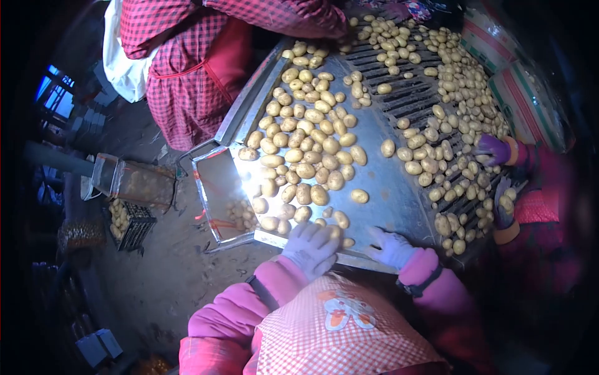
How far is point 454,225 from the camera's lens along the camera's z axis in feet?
1.437

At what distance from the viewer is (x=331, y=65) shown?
0.497 meters

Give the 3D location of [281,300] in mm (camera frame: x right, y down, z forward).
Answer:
(-56, 189, 314)

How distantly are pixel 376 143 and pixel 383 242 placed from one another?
25.8cm

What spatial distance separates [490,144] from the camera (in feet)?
1.310

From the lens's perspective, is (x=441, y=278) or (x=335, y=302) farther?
(x=441, y=278)

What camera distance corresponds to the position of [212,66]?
33.3cm

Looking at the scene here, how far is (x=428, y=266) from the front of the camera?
0.295m

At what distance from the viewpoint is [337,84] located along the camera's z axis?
496 millimetres

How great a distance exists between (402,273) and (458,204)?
345 millimetres

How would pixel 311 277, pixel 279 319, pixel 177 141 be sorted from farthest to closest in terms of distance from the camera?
pixel 177 141 > pixel 311 277 > pixel 279 319

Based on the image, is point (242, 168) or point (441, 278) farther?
point (242, 168)

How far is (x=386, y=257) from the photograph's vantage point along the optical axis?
0.365 m

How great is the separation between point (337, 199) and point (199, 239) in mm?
1191

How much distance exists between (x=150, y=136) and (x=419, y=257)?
2043mm

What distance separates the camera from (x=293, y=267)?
0.357 m

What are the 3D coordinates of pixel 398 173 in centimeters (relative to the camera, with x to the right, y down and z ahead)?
(23.5, -6.7, 48.0)

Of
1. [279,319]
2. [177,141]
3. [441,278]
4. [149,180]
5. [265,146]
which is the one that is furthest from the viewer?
[149,180]

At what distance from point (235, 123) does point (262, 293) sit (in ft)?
1.394

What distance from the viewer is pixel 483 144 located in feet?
1.385

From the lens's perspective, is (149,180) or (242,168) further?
(149,180)

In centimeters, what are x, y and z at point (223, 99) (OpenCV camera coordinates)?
(-24.8, -27.5, 44.6)

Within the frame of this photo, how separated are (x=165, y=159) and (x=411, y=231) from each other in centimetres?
170.6
